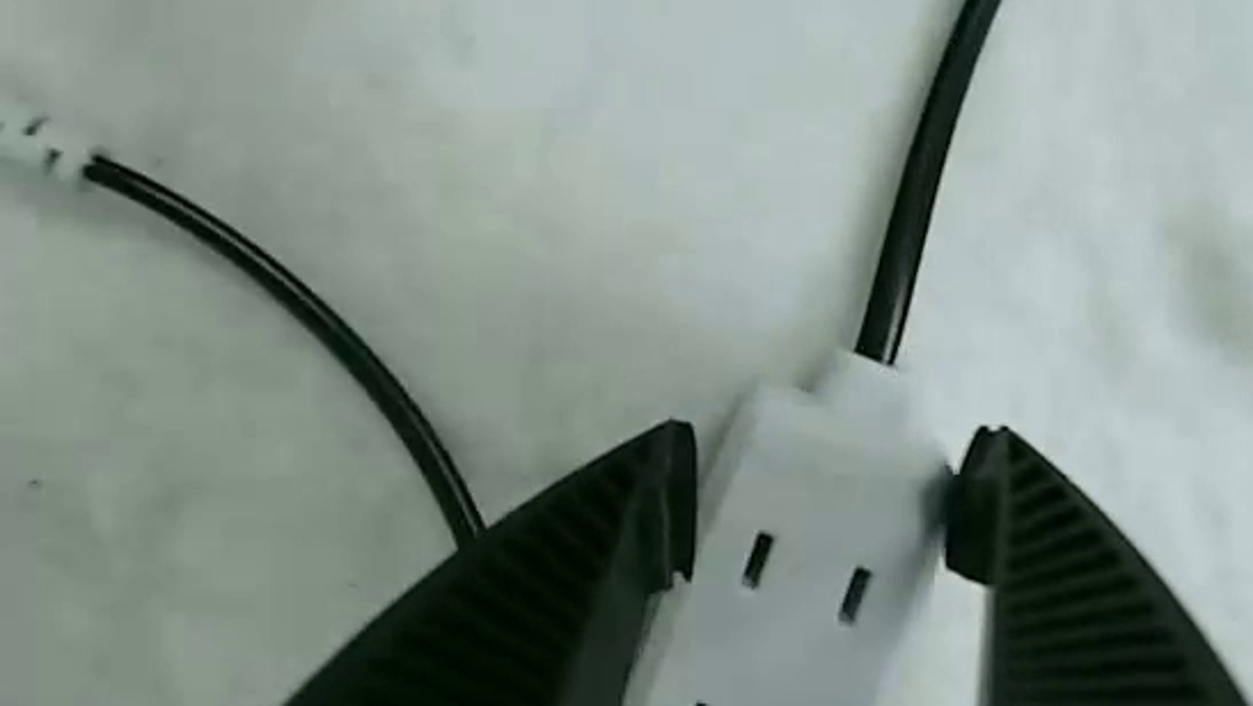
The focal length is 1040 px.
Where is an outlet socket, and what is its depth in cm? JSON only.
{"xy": [791, 638], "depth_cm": 13.0}
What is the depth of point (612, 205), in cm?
12.8
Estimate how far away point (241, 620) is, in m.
0.145
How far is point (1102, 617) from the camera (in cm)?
9.5
